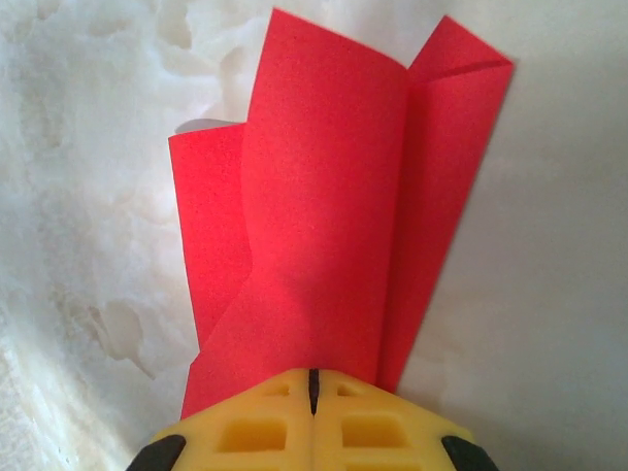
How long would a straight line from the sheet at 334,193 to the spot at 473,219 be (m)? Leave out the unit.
0.025

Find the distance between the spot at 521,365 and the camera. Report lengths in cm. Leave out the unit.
6.6

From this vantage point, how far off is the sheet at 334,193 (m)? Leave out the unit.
0.078

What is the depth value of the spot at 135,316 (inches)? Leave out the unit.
5.6

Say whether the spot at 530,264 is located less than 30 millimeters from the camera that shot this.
No.

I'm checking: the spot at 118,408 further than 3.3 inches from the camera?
Yes.

